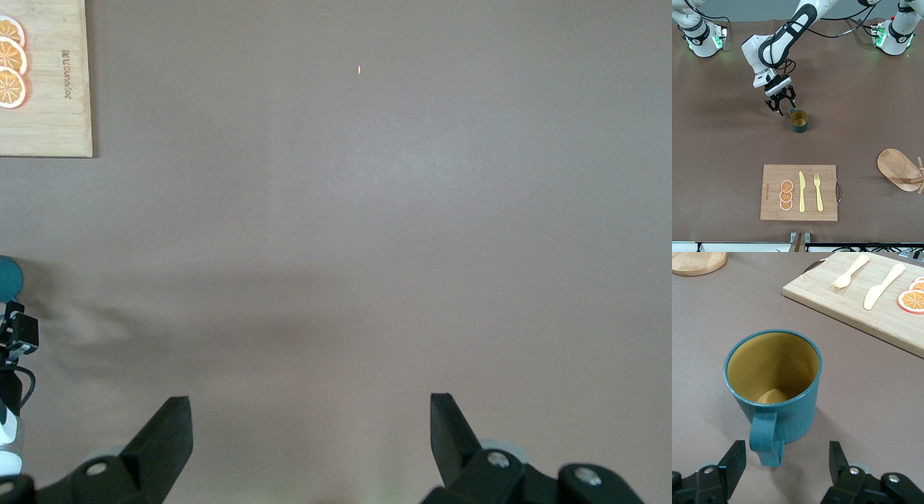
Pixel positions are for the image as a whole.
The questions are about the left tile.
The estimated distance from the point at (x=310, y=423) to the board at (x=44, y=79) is 682 mm.
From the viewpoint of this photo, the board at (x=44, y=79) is 610 mm away.
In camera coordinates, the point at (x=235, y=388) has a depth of 674 mm.
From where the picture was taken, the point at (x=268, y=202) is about 640 mm away.
